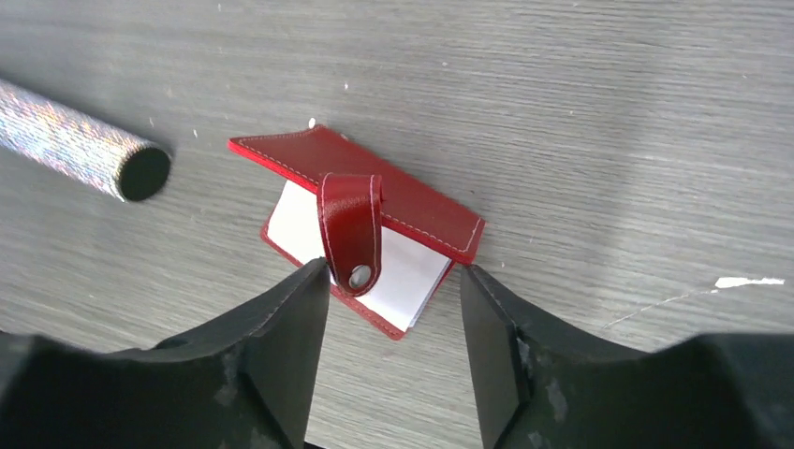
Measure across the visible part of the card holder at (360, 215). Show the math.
Actual size: about 6.7 cm
Opposite edges: (307, 261), (381, 159)
Size in the image = sqrt((381 - 307)^2 + (261 - 159)^2) = 126 px
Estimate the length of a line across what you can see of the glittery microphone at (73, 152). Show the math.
Actual size: about 3.6 cm
Opposite edges: (65, 173), (89, 116)
Size in the image = sqrt((89 - 65)^2 + (173 - 116)^2) = 62 px
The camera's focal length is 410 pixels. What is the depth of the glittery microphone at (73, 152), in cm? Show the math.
Depth = focal length * actual size / size in the image = 410 * 3.6 / 62 = 23.8 cm
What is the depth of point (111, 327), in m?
0.277
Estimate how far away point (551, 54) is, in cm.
20.3
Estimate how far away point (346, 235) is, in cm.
14.1
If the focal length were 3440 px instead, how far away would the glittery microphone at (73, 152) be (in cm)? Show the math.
Depth = focal length * actual size / size in the image = 3440 * 3.6 / 62 = 199.7 cm
